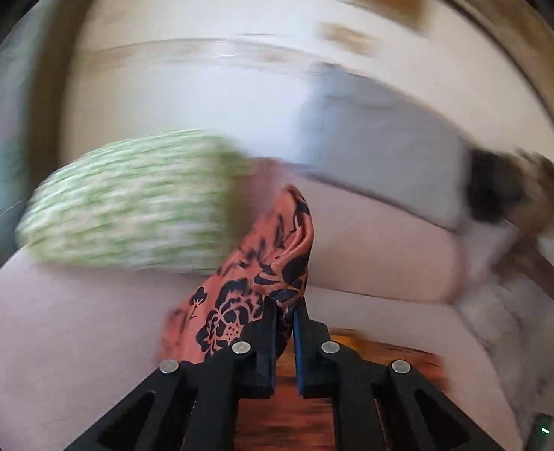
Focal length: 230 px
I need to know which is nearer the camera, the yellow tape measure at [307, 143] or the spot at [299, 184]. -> Not in frame.
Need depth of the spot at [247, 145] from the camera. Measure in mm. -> Roughly 696 mm.
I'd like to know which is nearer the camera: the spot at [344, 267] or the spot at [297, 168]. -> The spot at [344, 267].
